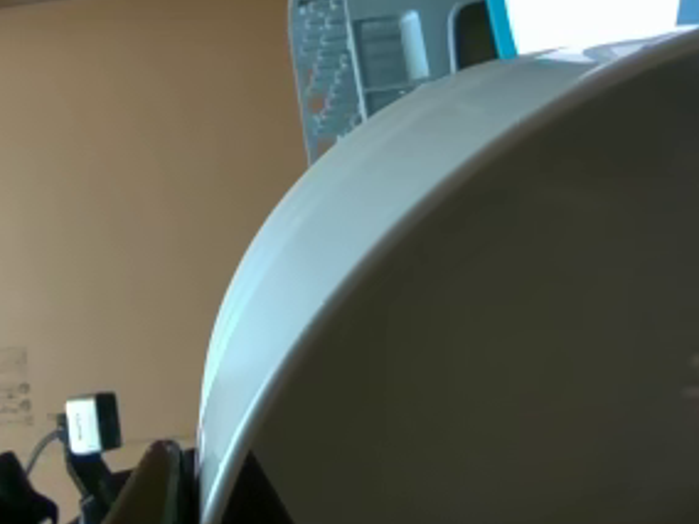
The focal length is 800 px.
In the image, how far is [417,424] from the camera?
0.152 meters

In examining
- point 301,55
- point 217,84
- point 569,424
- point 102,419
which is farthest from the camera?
point 217,84

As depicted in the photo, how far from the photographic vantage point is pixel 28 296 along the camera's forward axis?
1048 mm

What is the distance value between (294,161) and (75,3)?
39.1cm

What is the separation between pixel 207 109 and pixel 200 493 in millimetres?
1078

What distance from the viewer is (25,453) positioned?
104.4 cm

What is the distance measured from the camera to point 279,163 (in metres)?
1.130

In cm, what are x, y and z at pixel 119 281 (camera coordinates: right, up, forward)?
(-31.9, -2.9, 107.7)

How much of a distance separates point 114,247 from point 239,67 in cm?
31.5

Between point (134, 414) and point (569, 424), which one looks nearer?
point (569, 424)

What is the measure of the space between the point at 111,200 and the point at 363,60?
620mm

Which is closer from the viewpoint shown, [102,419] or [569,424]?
[569,424]

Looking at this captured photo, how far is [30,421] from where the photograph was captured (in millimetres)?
1044

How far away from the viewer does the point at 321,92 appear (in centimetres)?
102.1

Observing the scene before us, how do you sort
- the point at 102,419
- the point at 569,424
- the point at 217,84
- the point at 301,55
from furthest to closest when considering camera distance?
the point at 217,84 > the point at 301,55 > the point at 102,419 > the point at 569,424

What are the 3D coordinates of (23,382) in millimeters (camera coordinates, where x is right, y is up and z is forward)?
(-442, -167, 1042)

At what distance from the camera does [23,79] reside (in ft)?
3.475

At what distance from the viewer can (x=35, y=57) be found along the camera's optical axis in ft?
3.492

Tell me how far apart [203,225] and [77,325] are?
22.3 centimetres

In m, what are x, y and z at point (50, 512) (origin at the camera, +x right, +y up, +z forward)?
(-0.220, -0.186, 0.574)

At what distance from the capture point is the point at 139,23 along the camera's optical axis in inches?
43.29

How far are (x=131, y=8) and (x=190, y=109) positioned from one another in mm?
173

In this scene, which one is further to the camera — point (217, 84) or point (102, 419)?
point (217, 84)
